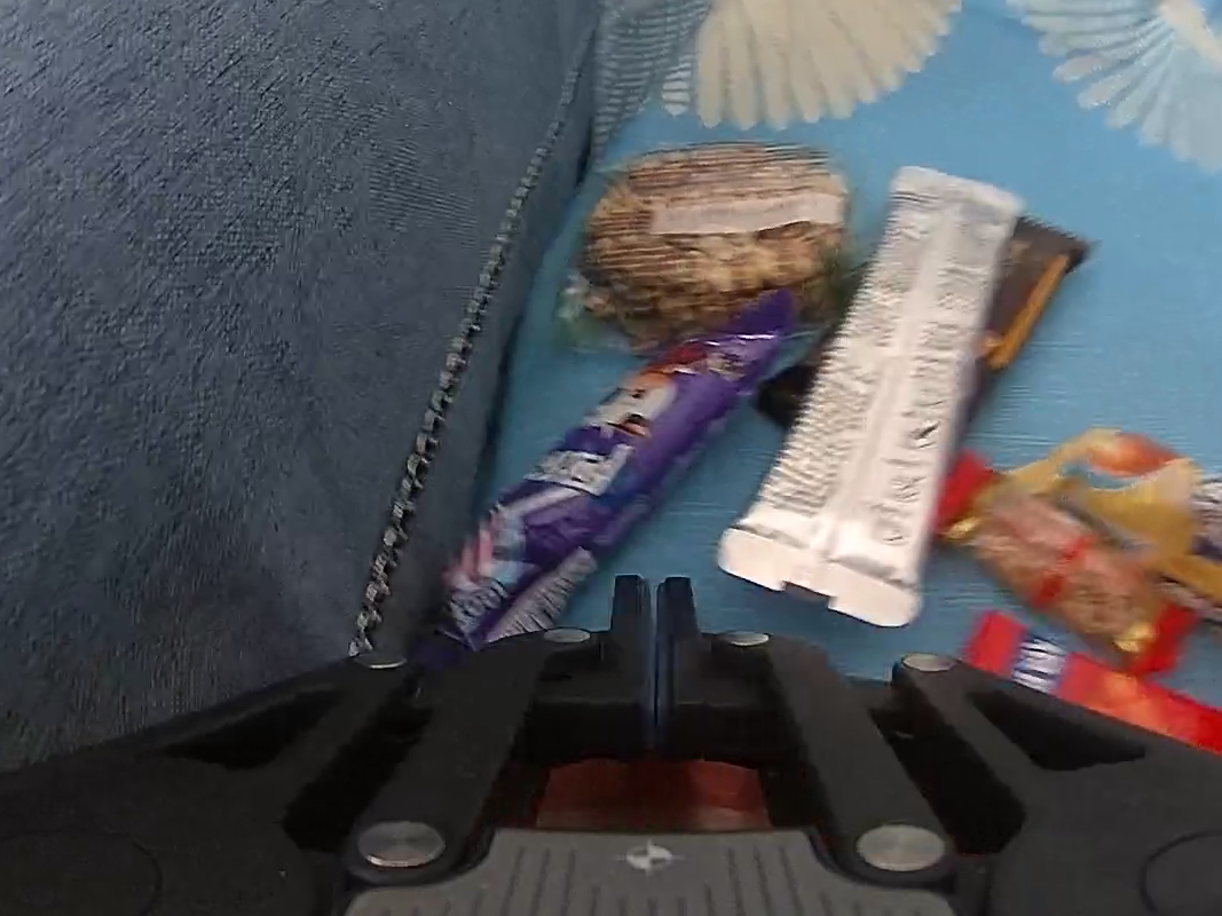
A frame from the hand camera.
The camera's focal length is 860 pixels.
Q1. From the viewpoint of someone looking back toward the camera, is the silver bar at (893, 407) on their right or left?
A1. left

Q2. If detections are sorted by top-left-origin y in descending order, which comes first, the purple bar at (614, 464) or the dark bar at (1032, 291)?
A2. the purple bar

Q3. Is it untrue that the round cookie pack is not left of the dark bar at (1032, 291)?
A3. yes

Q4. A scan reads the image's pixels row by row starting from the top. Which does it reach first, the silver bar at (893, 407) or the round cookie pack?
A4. the round cookie pack

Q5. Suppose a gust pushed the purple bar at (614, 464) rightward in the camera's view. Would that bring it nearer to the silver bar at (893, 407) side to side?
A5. yes

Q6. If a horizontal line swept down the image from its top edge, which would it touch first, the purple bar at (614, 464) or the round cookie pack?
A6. the round cookie pack

